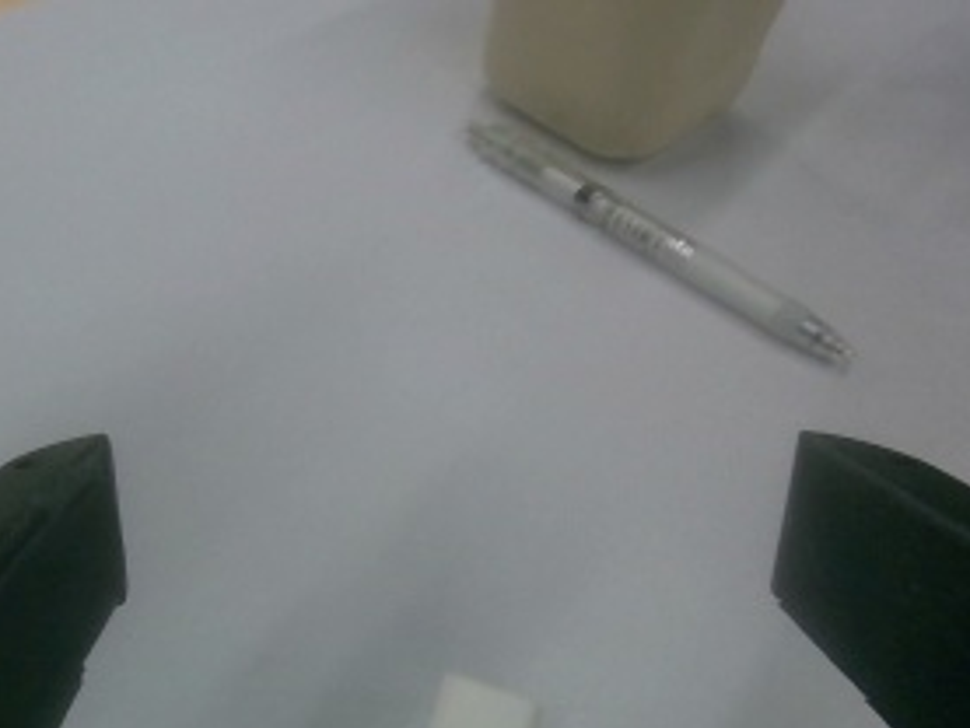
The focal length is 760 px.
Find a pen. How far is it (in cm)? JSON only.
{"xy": [698, 267], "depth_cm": 23.4}
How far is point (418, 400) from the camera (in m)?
0.211
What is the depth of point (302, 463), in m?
0.199
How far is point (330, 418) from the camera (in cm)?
20.7
